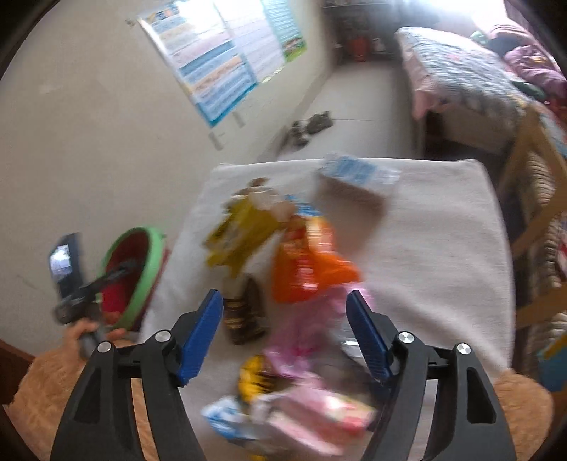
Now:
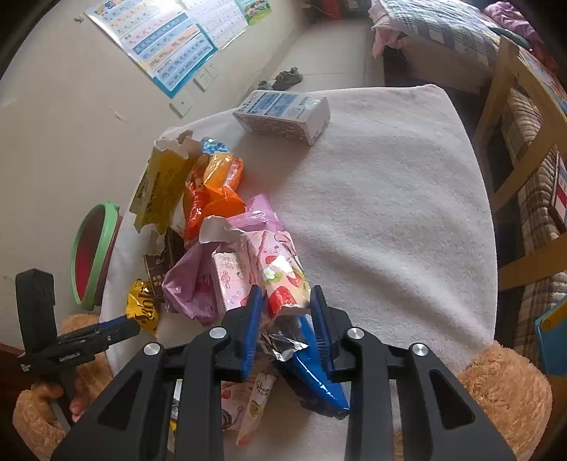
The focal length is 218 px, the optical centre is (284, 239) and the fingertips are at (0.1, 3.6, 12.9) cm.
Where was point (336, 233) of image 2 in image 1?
[405, 292]
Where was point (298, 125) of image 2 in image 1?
[379, 198]
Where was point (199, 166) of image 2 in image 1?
[297, 227]
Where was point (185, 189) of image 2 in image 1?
[274, 244]
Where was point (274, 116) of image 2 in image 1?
[357, 185]
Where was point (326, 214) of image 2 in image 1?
[397, 276]
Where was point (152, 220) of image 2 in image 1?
[228, 263]
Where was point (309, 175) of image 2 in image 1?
[381, 242]
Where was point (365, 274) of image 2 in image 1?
[427, 324]
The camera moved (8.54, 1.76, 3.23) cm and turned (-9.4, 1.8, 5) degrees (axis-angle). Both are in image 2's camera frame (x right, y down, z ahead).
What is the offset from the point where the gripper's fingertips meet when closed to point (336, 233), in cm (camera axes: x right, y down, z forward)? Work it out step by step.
Same point in image 1: (405, 292)
Lens distortion: too large to triangulate
Estimated depth: about 18.6 cm
Right of the camera = (x - centre x) * depth / focal length = (336 - 284) * 18.6 / 218 = 4.4 cm
Down from the camera = (y - centre y) * depth / focal length = (233 - 239) * 18.6 / 218 = -0.5 cm
Offset = (right, down, depth) - fingertips = (4.4, -0.5, 18.6) - (0.1, 3.6, 12.9) = (4.3, -4.1, 5.7) cm
Between the fingers? no
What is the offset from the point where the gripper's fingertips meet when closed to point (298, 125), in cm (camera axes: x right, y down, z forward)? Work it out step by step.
Same point in image 1: (379, 198)
Lens distortion: too large to triangulate
Estimated depth: about 20.1 cm
Right of the camera: about 1.5 cm
Down from the camera: about -11.6 cm
Offset = (right, down, depth) - fingertips = (1.5, -11.6, 20.1) - (0.1, 3.6, 12.9) = (1.4, -15.2, 7.2) cm
Between the fingers? no
